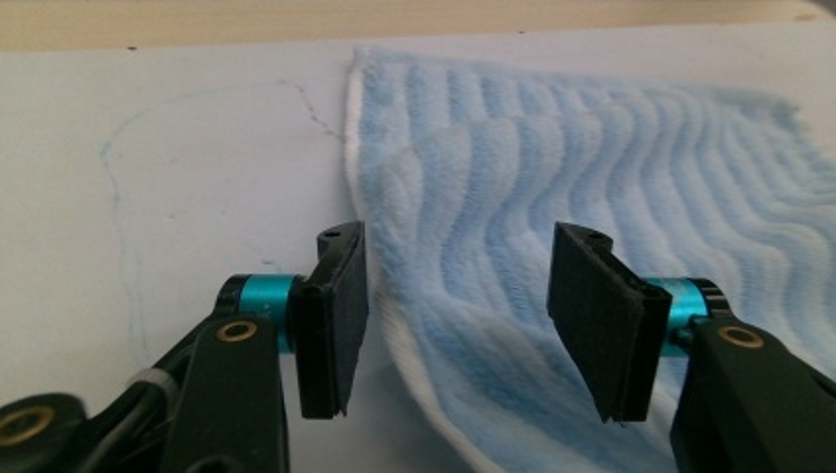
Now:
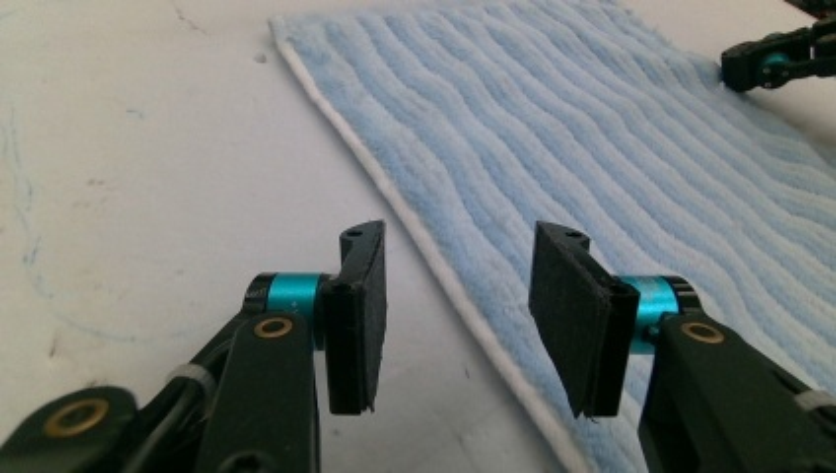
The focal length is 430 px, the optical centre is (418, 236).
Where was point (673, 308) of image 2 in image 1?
on the gripper
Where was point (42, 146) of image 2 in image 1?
[162, 307]
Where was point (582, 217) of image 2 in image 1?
hidden
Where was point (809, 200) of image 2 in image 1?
out of view
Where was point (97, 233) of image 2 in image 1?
hidden
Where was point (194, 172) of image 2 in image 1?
hidden
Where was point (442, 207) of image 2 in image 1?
hidden
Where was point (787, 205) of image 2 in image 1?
out of view
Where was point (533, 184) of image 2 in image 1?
hidden
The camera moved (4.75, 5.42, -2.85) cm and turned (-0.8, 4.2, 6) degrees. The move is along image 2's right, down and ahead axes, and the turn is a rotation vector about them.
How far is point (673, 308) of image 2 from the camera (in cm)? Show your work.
In image 1: it moves with the camera, so can't triangulate
Depth by eye ~ 7.7 cm
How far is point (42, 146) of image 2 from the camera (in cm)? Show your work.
In image 1: (162, 307)
Lens distortion: small
With the camera's turn undone = (162, 307) rotated by (0.8, -4.2, -6) degrees = (127, 333)
Parallax in y = 333 - 146 = 187 px
Pixels from centre = 333 - 236 = 97 px
Depth = (focal length * move down - pixels from centre * move ahead) / parallax = (430 * 5.42 - 97 * (-2.85)) / 187 = (2330.6 - (-276.45)) / 187 = 2607.05 / 187 = 13.9 cm
